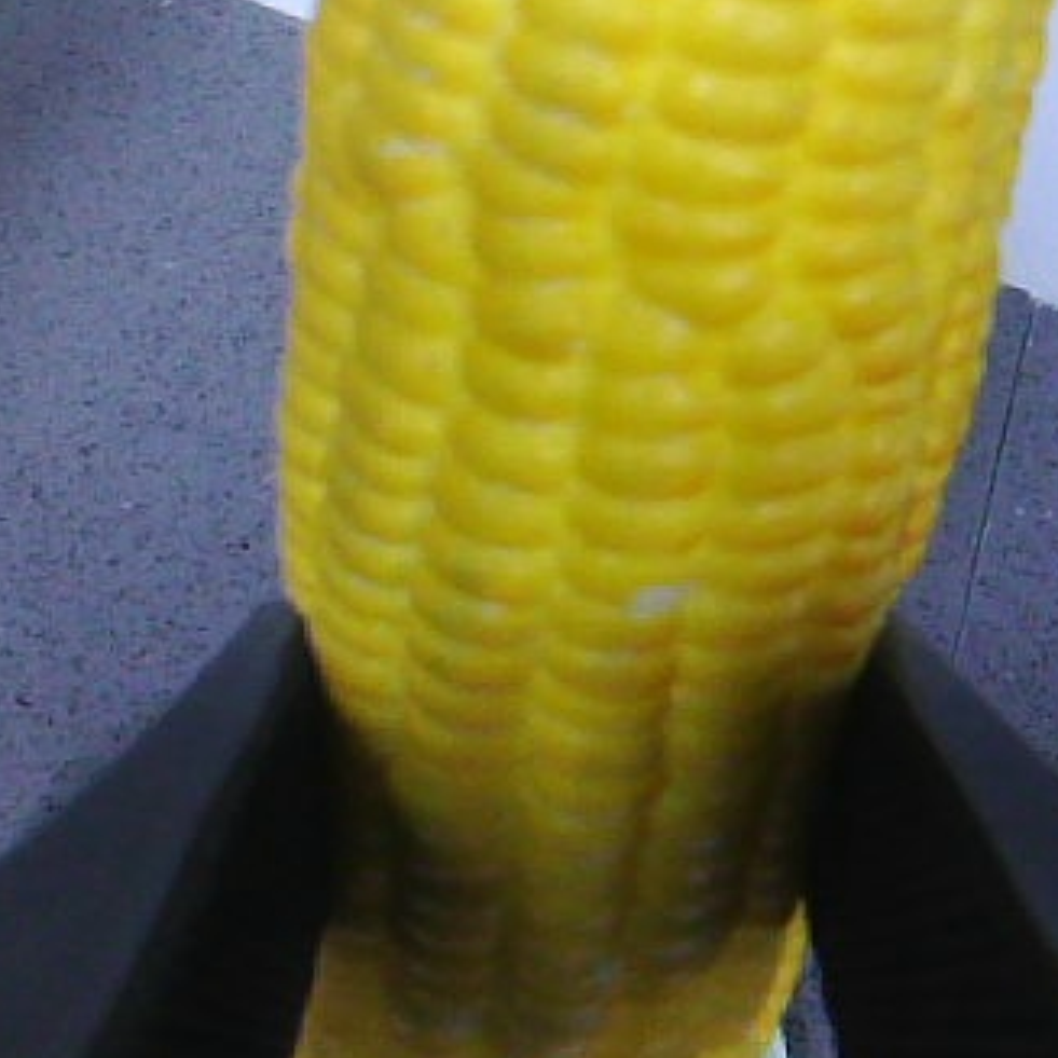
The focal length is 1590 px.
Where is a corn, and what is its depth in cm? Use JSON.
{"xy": [684, 24], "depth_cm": 7.7}
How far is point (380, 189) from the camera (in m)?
0.086
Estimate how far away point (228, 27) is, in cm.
55.4
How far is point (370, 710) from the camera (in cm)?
10.2
